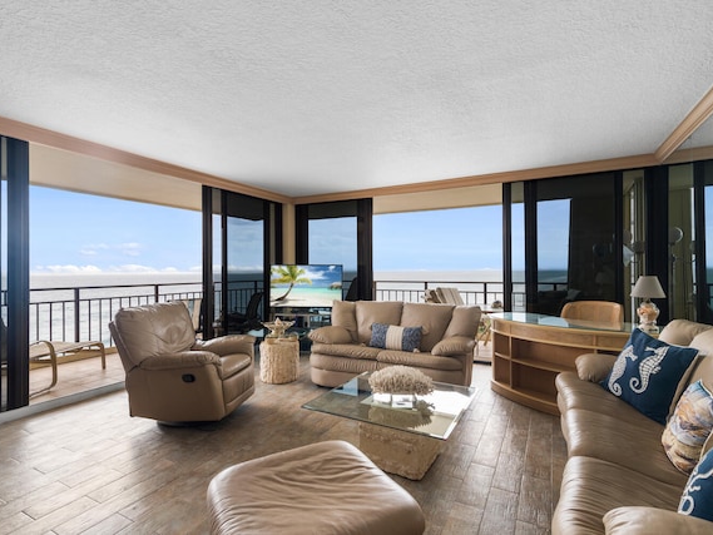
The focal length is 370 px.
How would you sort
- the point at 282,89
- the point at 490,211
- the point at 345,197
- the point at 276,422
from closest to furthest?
1. the point at 282,89
2. the point at 276,422
3. the point at 345,197
4. the point at 490,211

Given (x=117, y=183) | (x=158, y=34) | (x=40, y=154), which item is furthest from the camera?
(x=117, y=183)

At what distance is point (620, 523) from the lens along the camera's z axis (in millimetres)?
1025

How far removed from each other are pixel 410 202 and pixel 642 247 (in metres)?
3.21

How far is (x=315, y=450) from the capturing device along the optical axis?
169 cm

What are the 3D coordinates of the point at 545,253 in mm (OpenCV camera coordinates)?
(2329, -172, 4641)

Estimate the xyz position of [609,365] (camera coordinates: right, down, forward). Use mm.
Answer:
(1772, 683, 2645)

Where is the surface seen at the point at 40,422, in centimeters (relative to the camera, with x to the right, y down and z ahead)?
(-258, 127, 303)

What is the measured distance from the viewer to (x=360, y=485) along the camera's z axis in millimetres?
1446

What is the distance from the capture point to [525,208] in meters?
4.74

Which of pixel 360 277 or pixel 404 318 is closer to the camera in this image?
pixel 404 318

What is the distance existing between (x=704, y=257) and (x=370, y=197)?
153 inches

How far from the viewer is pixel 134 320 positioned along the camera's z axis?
2.92m

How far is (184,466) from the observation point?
2341mm

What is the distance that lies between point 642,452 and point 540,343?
2.06 m

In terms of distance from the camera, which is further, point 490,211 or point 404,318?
point 490,211

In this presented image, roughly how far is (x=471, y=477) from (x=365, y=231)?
414 cm

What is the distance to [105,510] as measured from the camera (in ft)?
6.28

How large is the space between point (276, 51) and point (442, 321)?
9.47 feet

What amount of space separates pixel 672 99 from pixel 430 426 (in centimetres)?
290

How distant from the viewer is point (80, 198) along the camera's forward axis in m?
6.02

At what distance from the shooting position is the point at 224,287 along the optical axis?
17.1ft

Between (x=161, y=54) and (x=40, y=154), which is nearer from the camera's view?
(x=161, y=54)
